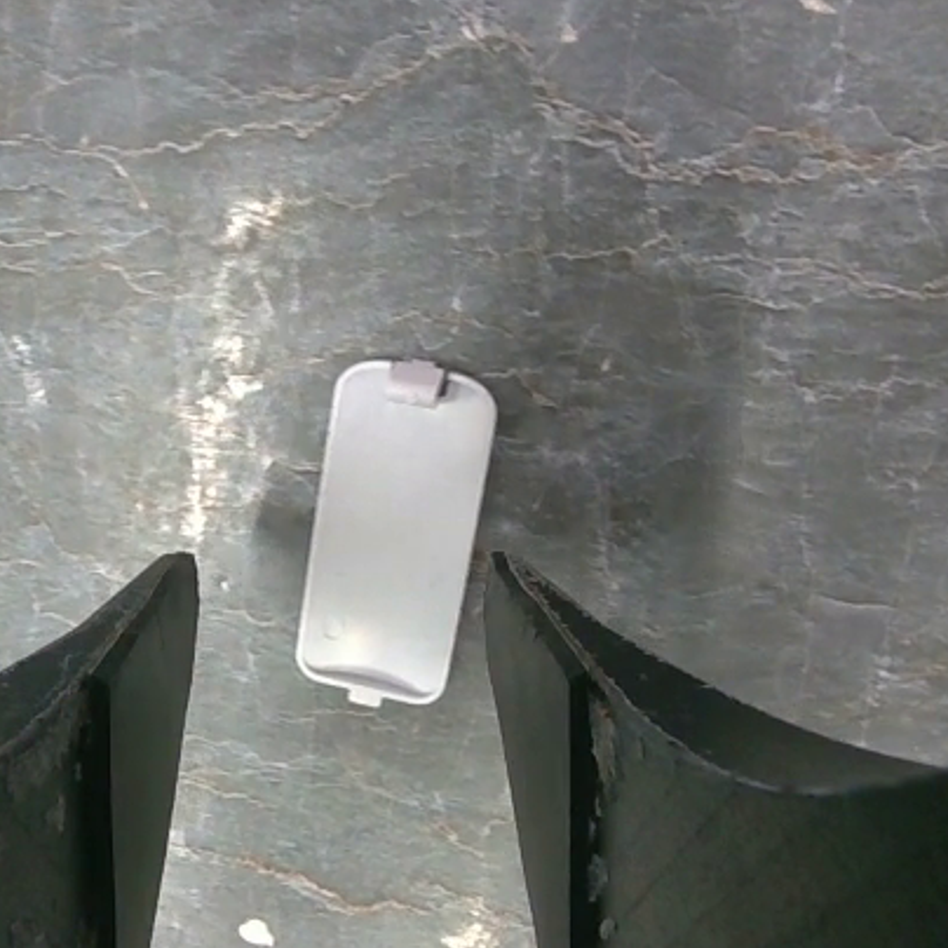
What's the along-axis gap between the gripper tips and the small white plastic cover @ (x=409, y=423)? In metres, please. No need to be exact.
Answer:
0.02
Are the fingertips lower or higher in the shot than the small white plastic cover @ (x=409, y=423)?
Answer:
lower
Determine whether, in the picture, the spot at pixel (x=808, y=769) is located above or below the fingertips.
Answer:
below
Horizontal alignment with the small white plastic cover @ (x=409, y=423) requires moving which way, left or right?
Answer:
right
